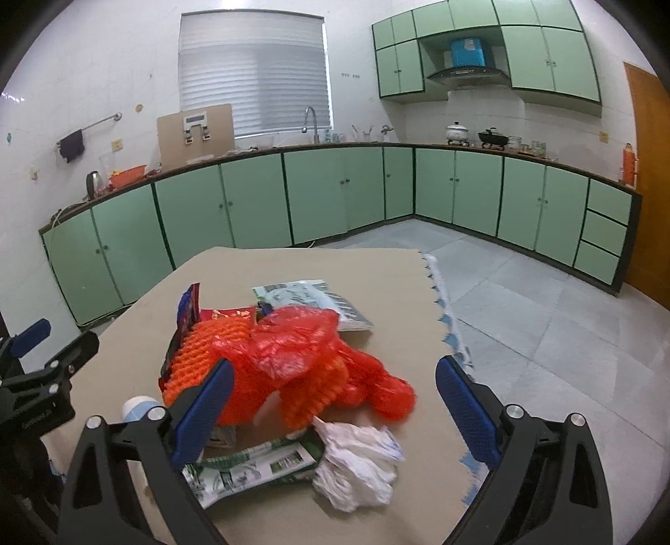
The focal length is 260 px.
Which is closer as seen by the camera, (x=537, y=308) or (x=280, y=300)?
(x=280, y=300)

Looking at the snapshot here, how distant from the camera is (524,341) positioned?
0.892m

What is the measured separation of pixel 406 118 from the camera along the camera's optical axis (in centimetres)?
263.6

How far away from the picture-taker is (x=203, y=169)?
51.63 inches

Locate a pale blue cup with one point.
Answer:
(140, 409)

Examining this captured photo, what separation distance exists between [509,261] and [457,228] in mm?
706

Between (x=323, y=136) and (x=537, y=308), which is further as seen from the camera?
(x=323, y=136)

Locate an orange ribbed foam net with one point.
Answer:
(201, 356)

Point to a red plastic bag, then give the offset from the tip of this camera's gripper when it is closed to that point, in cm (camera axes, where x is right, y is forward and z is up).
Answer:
[302, 340], offset (-2.4, 4.2, -0.1)

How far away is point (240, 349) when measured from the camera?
0.162 metres

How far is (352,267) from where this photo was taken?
46.2cm

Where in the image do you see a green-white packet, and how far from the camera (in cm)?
[251,465], 14.9 cm

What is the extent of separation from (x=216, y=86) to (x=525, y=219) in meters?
2.700

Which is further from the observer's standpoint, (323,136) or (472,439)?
(323,136)

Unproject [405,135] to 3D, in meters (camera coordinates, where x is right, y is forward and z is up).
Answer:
(0.868, 2.731, 1.869)

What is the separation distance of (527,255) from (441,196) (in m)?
0.975

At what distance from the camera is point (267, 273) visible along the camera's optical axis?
0.466m

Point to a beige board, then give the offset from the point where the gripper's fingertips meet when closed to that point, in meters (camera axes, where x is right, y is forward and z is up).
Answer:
(398, 302), offset (0.087, 0.224, 0.012)

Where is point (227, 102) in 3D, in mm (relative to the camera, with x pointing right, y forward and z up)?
(-895, 1588, 1509)

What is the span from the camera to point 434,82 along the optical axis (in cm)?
185.7

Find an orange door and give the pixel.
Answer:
[648, 188]

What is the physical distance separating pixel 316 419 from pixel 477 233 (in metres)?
2.285

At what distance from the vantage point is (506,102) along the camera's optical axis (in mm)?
1575
